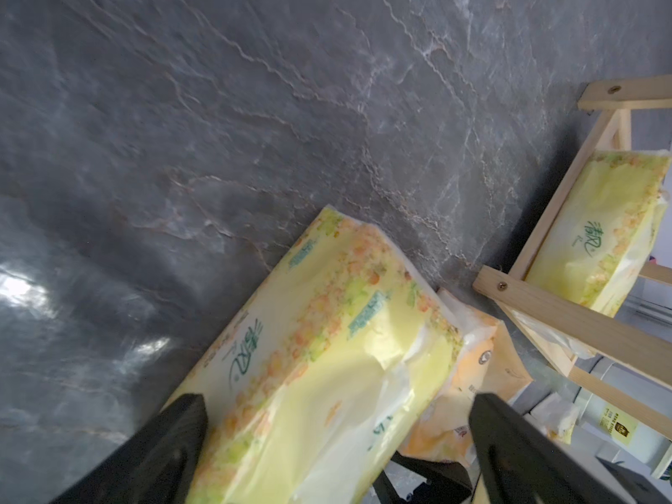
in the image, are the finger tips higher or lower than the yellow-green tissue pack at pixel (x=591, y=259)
lower
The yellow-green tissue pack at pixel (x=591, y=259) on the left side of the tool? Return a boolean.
false
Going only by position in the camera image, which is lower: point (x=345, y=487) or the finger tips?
point (x=345, y=487)
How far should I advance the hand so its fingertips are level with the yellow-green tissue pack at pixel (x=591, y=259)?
9.8 cm
